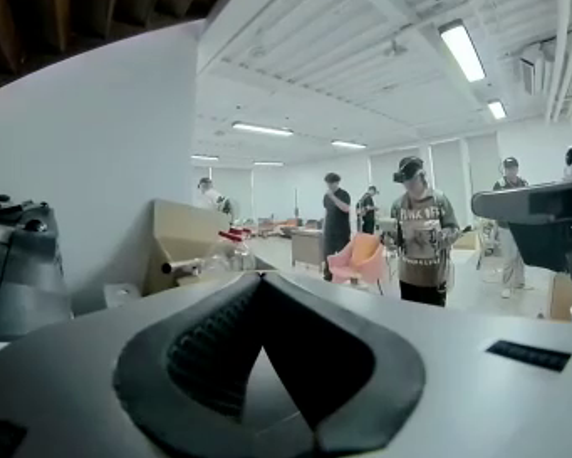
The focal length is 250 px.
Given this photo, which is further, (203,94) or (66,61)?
(203,94)

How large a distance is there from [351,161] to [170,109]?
4.16m

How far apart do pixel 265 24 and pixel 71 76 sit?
61.45 inches

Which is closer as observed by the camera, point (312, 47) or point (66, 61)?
point (66, 61)

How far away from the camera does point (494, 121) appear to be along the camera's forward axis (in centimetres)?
365.5

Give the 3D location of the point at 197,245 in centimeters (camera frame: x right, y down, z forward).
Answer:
(-53.8, 11.8, 153.1)

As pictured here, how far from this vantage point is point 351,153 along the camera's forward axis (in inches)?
195.91

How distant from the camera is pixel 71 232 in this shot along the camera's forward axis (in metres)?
1.14

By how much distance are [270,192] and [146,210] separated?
3899mm

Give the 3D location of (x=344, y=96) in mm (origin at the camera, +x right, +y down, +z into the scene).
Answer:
(896, -1866, 3273)

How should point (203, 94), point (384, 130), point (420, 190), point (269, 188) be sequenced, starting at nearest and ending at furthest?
1. point (420, 190)
2. point (203, 94)
3. point (384, 130)
4. point (269, 188)

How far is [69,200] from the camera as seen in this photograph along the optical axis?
3.605ft

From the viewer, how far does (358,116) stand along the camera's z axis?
3904 millimetres

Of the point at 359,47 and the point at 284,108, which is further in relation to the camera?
the point at 284,108

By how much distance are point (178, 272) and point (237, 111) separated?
324.8cm

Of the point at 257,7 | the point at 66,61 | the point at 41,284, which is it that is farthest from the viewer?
the point at 257,7

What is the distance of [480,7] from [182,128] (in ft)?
7.92

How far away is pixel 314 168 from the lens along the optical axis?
5.14m

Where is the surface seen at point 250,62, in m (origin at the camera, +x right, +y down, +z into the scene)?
(-0.363, -1.755, 2.276)

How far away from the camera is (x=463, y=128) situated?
153.56 inches

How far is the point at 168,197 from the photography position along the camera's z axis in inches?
59.64

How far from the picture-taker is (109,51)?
3.386ft

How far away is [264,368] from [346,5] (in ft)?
7.33
